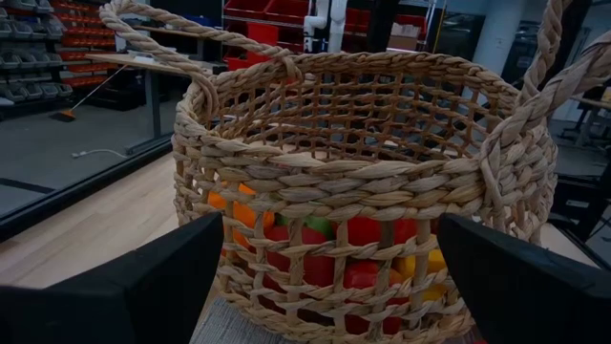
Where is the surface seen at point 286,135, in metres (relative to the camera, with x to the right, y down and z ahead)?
(-0.027, -0.050, 0.392)

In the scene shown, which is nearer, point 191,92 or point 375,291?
point 375,291

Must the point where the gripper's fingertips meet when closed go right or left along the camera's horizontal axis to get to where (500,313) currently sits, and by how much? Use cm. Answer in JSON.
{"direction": "right", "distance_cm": 3.9}

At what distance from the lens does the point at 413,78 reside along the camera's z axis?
1.164ft

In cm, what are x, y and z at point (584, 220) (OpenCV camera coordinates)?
(63.6, 10.4, 70.3)

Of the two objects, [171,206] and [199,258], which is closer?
[199,258]

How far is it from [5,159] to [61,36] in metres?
2.042

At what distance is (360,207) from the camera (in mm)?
153

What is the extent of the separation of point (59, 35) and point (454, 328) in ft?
16.421

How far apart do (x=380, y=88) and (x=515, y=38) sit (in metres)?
5.434

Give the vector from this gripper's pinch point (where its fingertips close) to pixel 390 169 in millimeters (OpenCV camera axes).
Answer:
(30, -22, 38)

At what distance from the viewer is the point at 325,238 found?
6.84 inches

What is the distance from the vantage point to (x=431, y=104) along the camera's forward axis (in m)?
0.342

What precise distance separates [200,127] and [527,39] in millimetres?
5737

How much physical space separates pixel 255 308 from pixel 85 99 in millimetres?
5089

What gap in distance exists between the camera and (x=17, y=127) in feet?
10.607

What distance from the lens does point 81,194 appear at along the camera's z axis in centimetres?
43.0

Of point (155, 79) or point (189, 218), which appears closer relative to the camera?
point (189, 218)

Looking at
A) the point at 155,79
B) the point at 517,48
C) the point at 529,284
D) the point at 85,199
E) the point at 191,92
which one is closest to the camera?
the point at 529,284

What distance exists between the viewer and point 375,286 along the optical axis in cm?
17.1

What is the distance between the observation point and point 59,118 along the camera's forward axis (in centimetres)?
371.4

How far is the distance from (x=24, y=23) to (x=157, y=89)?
69.20 inches

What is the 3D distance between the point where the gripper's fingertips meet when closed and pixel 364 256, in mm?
62

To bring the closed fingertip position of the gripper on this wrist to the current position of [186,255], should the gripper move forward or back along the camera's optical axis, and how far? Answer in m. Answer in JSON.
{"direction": "back", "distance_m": 0.030}

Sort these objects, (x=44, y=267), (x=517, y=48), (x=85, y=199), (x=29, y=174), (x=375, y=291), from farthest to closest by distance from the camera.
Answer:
(x=517, y=48) → (x=29, y=174) → (x=85, y=199) → (x=44, y=267) → (x=375, y=291)

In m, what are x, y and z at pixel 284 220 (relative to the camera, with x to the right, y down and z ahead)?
(-0.014, 0.027, 0.183)

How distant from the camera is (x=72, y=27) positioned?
3867mm
